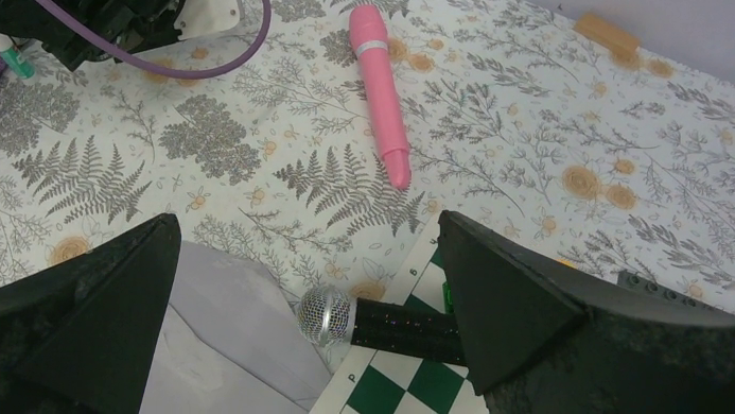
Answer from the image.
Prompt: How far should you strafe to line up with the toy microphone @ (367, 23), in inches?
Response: 2.6 to the right

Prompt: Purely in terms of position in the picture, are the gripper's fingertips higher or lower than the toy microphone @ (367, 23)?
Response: lower

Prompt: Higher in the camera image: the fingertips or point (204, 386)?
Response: the fingertips

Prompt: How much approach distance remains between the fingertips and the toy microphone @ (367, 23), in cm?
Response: 39.0

